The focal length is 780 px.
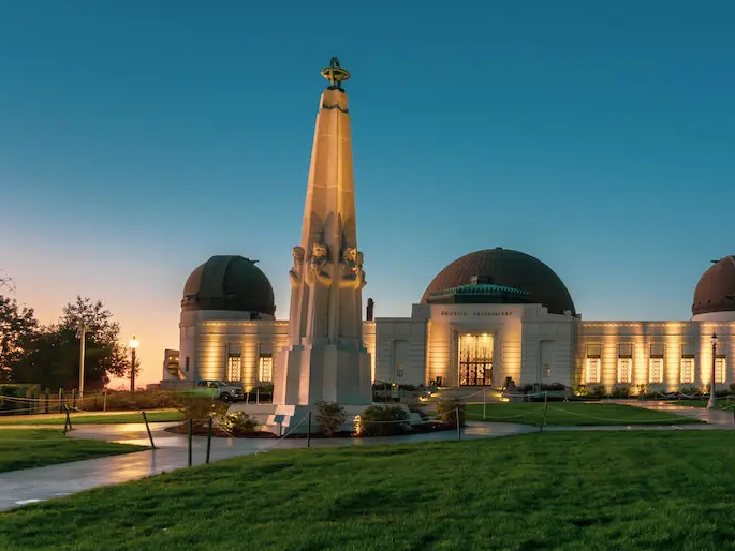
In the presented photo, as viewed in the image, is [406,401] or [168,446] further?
[406,401]

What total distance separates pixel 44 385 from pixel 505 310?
106 feet

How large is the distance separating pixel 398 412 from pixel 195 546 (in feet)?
52.2

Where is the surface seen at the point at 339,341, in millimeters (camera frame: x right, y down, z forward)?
(-858, 2051, 24411)

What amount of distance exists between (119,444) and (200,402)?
5.49m

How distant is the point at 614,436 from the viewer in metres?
19.5

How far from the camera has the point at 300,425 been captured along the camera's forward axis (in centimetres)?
2230

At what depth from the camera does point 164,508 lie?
9885 mm

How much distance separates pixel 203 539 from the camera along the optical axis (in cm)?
825

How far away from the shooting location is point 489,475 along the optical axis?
40.7 feet

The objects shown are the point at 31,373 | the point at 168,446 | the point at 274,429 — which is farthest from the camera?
the point at 31,373

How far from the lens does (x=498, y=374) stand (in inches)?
2289

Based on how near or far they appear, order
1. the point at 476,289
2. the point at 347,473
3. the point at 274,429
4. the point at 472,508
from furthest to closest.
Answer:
the point at 476,289, the point at 274,429, the point at 347,473, the point at 472,508

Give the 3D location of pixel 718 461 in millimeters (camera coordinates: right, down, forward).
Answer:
(6190, 3287, 13576)

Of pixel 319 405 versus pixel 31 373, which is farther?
pixel 31 373

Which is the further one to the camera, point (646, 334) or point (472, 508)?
point (646, 334)

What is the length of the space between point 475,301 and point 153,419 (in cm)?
3324

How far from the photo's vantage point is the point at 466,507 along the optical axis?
972 cm

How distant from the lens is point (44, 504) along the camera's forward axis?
33.6 feet

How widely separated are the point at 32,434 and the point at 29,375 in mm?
31543

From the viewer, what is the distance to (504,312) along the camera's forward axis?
58609 mm

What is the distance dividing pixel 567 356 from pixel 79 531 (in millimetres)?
51553

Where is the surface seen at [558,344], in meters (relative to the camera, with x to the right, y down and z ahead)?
(14.15, 5.13, 57.45)
